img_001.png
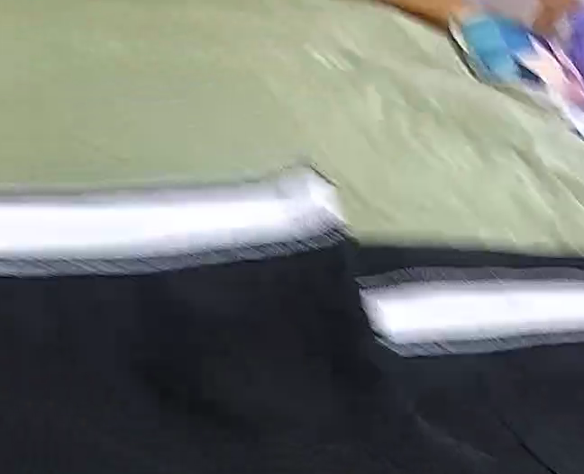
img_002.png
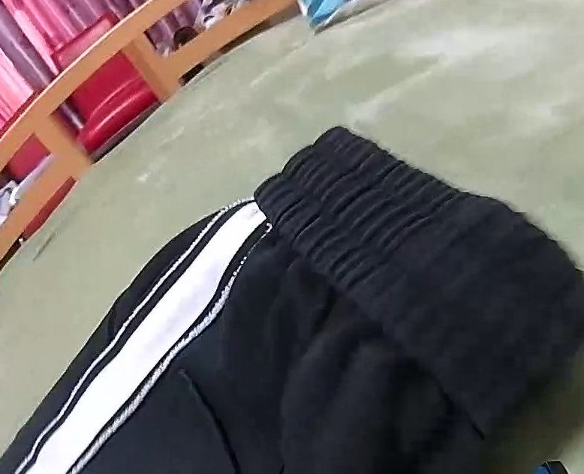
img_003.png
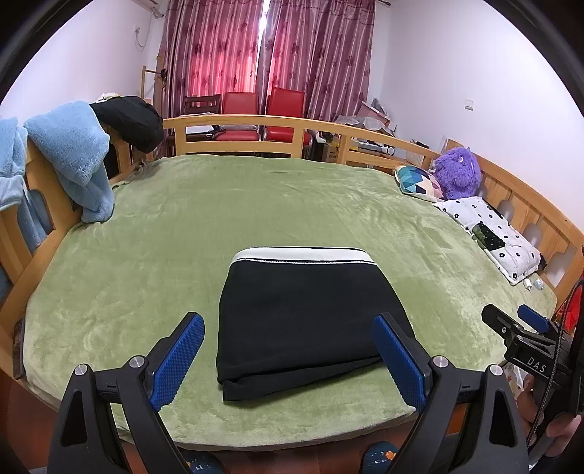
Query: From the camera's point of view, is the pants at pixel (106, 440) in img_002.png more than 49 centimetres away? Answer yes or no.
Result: No.
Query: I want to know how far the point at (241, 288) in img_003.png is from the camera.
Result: 39.0 centimetres.
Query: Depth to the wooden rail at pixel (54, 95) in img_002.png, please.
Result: 95.1 centimetres.
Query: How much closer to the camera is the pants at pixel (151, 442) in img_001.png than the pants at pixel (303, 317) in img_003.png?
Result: 15.9 centimetres.
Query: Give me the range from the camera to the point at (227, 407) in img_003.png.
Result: 25.5 centimetres.
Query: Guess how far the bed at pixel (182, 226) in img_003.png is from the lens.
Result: 59.0 centimetres.
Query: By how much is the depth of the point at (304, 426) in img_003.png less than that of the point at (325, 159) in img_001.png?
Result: 22.2 centimetres.
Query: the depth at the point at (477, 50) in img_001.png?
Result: 103.5 centimetres.
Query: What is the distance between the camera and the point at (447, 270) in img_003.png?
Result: 57.1 centimetres.
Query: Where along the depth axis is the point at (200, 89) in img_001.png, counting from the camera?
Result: 52.8 centimetres.
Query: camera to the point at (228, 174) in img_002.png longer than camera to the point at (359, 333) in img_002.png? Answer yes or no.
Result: Yes.
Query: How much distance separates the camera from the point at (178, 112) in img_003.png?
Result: 185.5 centimetres.
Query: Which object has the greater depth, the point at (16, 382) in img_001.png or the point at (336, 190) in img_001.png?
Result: The point at (336, 190) in img_001.png.
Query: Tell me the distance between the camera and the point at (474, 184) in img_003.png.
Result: 98.4 centimetres.
